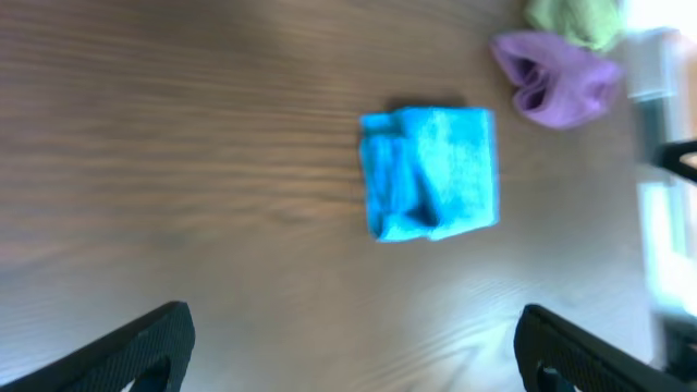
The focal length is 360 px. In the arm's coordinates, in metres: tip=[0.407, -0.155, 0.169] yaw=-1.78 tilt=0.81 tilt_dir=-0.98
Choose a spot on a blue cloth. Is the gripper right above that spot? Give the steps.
Blue cloth: pixel (427, 145)
Where the gripper would land: (193, 265)
Gap right in the image ≈ 0.187 m
Gap up in the image ≈ 0.102 m
Image right, in the arm's axes = (cos(yaw), sin(yaw)) = (cos(-1.78), sin(-1.78)) = (-0.208, -0.978)
Image up, in the arm's axes = (-sin(yaw), cos(yaw)) = (0.978, -0.208)
Move = gap right × image right + gap up × image up = 0.187 × (-0.208, -0.978) + 0.102 × (0.978, -0.208) = (0.061, -0.204) m
Goal = tip + move = (0.407, -0.155) + (0.061, -0.204) = (0.468, -0.359) m
Length of the move = √(0.061² + (-0.204)²) = 0.213 m
Lined up (within 0.02 m)? 0.213 ≥ 0.02, so no
